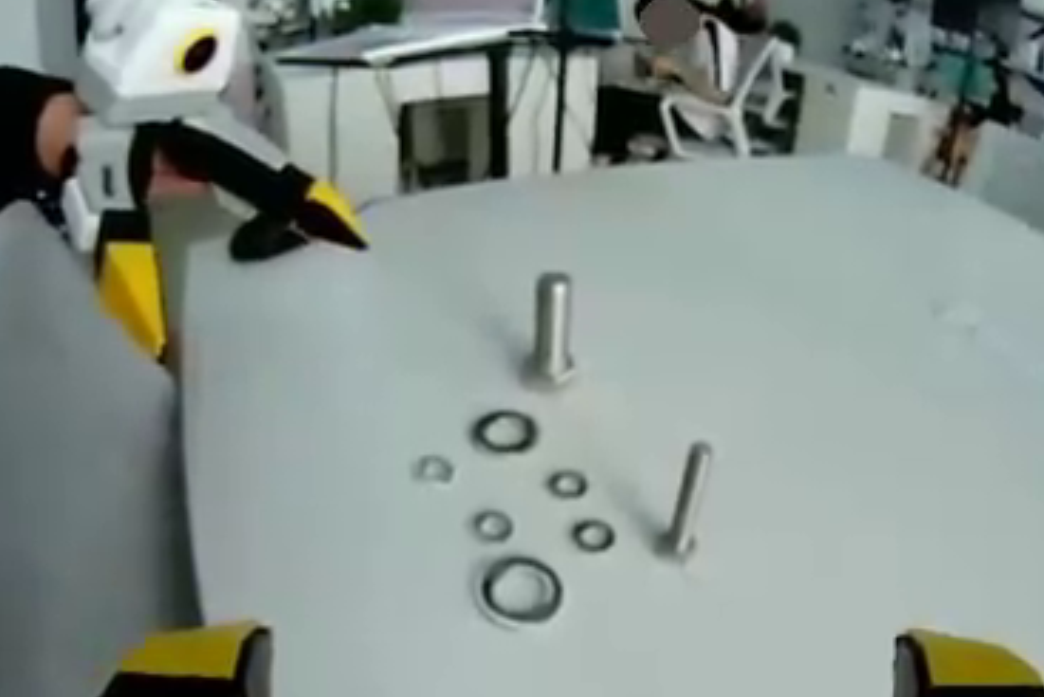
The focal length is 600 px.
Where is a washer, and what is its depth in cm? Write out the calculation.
Pixel: (522, 590)
Edge pixels: (479, 591), (561, 591)
Size in the image = 561 - 479 = 82 px
True size ~ 3.4 cm
Depth = focal length * true size / size in the image = 600 * 3.4 / 82 = 24.9 cm
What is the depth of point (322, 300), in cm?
43.0
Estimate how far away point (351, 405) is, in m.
0.33
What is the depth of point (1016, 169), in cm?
82.4
